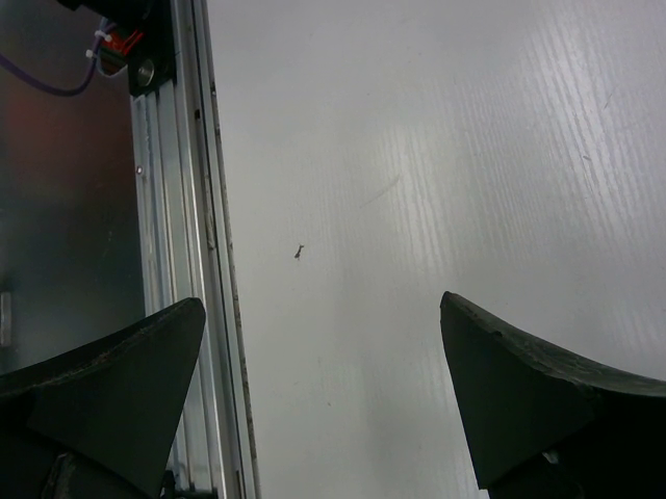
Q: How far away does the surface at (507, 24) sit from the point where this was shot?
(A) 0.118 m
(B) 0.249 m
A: B
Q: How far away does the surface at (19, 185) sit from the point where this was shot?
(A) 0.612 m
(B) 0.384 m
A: A
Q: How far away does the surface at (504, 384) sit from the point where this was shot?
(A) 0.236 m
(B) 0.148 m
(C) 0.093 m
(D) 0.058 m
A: C
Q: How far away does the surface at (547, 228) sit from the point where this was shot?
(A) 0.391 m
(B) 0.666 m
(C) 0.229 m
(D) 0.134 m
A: C
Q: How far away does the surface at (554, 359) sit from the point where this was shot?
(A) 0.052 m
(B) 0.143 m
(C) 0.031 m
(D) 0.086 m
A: D
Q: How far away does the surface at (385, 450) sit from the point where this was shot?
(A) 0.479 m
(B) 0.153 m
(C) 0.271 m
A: C
